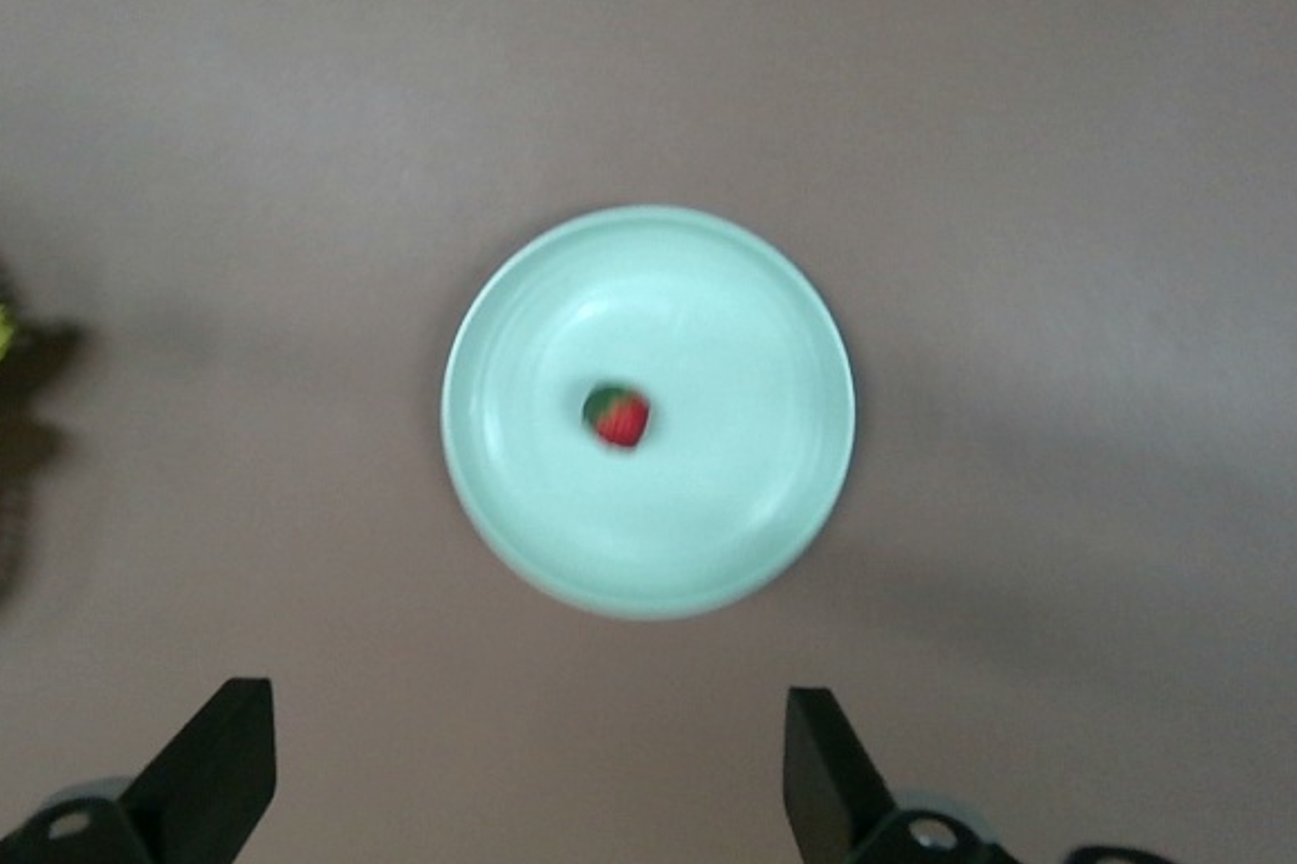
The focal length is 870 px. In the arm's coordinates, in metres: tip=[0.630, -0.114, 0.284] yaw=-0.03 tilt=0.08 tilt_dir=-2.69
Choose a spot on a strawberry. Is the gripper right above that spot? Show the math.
Strawberry: pixel (615, 409)
Where the gripper would land: (608, 458)
Error right in the picture ≈ 0.005 m
Error up in the picture ≈ 0.027 m
Picture right, in the arm's axes = (cos(yaw), sin(yaw)) = (cos(-0.03), sin(-0.03)) = (1.000, -0.030)
Picture up, in the arm's axes = (-sin(yaw), cos(yaw)) = (0.030, 1.000)
Move = error right · picture right + error up · picture up = 0.005 · (1.000, -0.030) + 0.027 · (0.030, 1.000) = (0.006, 0.027) m
Target = tip + move = (0.630, -0.114) + (0.006, 0.027) = (0.636, -0.087) m
Distance to move = √(0.006² + 0.027²) = 0.028 m
Lined up (within 0.02 m)? 0.028 ≥ 0.02, so no
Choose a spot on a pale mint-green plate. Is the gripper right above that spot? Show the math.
Pale mint-green plate: pixel (665, 301)
Where the gripper would land: (608, 458)
Error right in the picture ≈ 0.030 m
Error up in the picture ≈ 0.079 m
Picture right, in the arm's axes = (cos(yaw), sin(yaw)) = (cos(-0.03), sin(-0.03)) = (1.000, -0.030)
Picture up, in the arm's axes = (-sin(yaw), cos(yaw)) = (0.030, 1.000)
Move = error right · picture right + error up · picture up = 0.030 · (1.000, -0.030) + 0.079 · (0.030, 1.000) = (0.032, 0.078) m
Target = tip + move = (0.630, -0.114) + (0.032, 0.078) = (0.662, -0.036) m
Distance to move = √(0.032² + 0.078²) = 0.084 m
Lined up (within 0.02 m)? 0.084 ≥ 0.02, so no
